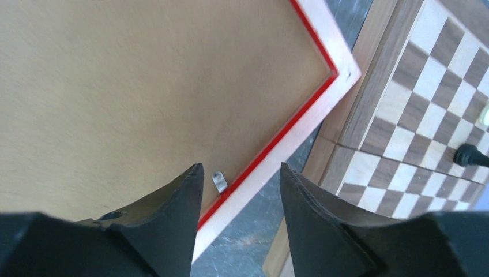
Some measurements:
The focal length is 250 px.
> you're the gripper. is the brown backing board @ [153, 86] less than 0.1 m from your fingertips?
yes
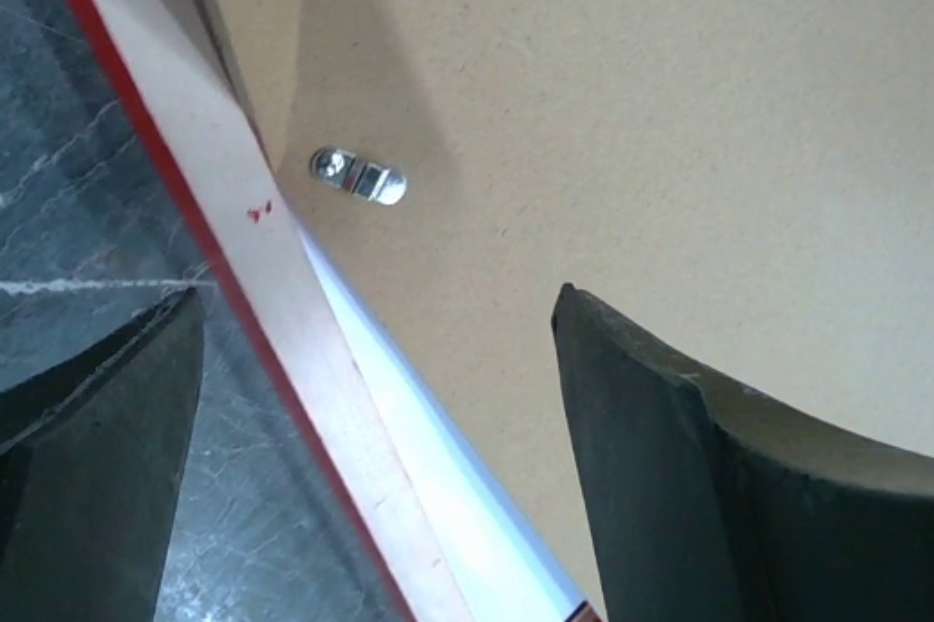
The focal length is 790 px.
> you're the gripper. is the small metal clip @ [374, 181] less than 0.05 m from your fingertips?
yes
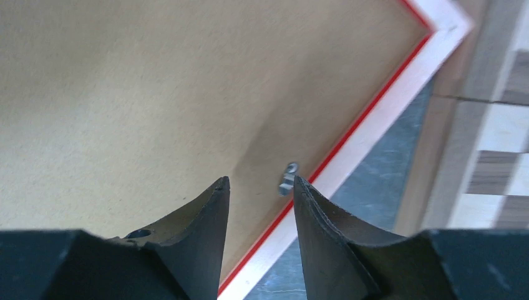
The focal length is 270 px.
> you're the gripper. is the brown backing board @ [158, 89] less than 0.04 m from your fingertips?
no
